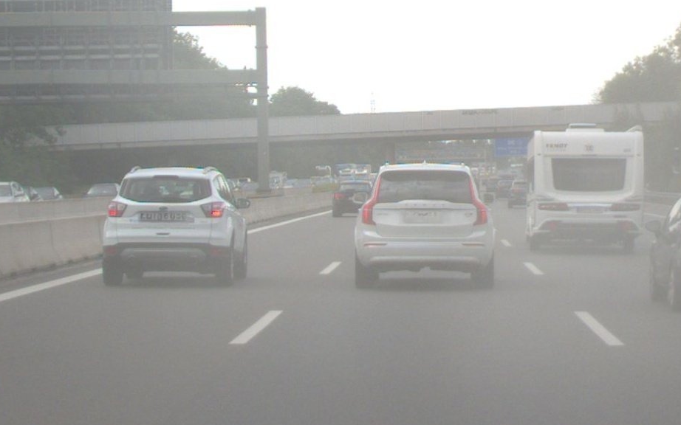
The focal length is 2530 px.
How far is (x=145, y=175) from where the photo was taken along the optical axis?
34.0 meters

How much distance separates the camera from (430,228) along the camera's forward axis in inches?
1305

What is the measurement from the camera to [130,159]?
33.9 meters

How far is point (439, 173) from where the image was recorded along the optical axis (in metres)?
33.2

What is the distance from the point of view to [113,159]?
33.8 metres

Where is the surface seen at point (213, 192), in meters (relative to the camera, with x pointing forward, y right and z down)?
(33.62, -1.67, -0.26)

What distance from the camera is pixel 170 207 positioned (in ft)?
111

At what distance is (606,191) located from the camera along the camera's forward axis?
50.7m

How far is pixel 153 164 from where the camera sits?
33880mm

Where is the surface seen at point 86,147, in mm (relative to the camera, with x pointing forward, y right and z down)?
(33576, -3354, -844)

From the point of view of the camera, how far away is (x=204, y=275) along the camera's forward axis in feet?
112

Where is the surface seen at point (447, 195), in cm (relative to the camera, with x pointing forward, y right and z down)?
(3322, 141, -23)
